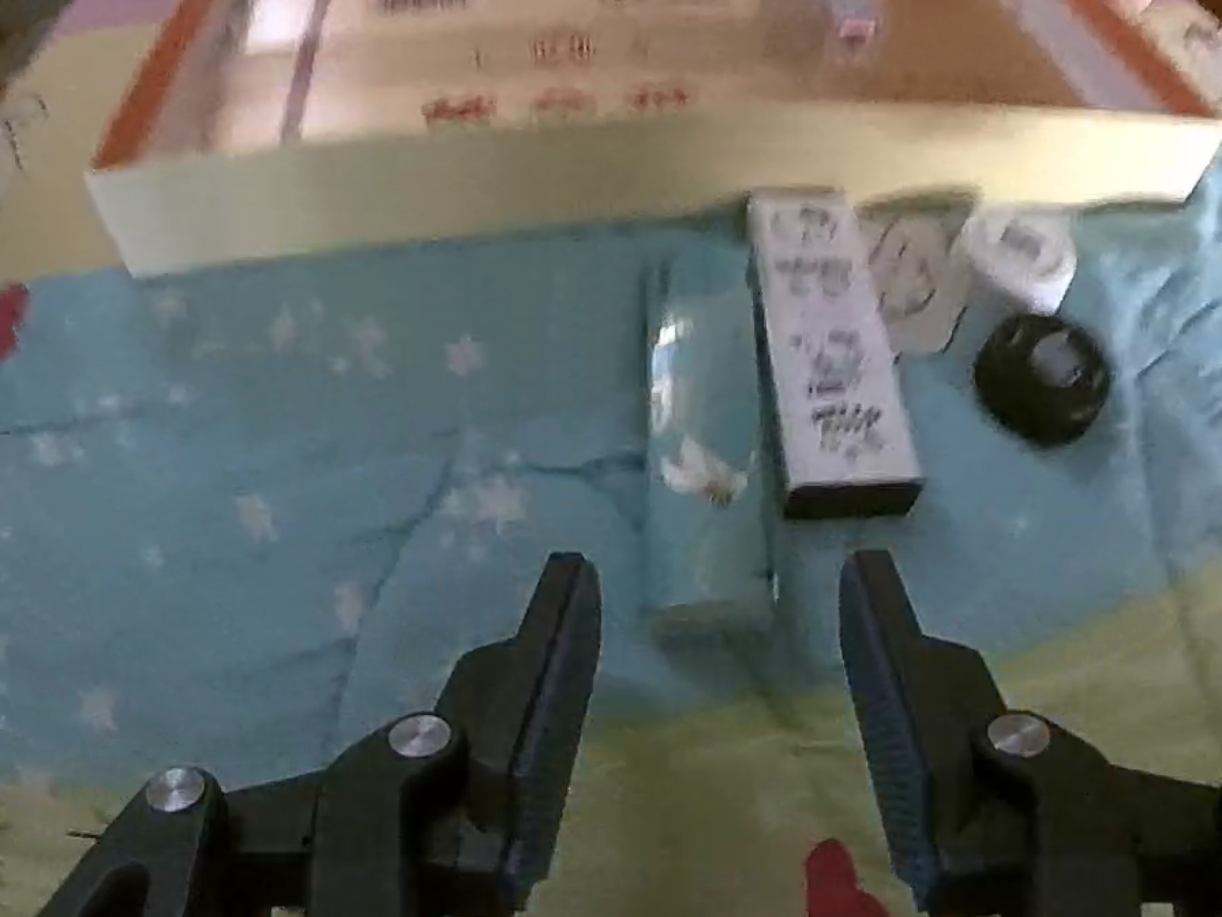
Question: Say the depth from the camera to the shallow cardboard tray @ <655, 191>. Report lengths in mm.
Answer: Approximately 186 millimetres.

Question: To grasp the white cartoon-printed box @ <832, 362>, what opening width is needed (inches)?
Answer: Approximately 1.0 inches.

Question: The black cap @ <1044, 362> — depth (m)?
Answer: Approximately 0.167 metres.

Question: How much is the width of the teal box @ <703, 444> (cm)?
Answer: Approximately 2.1 centimetres.

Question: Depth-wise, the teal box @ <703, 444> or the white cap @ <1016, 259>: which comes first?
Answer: The teal box.

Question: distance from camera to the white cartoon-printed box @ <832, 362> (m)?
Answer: Approximately 0.163 metres.

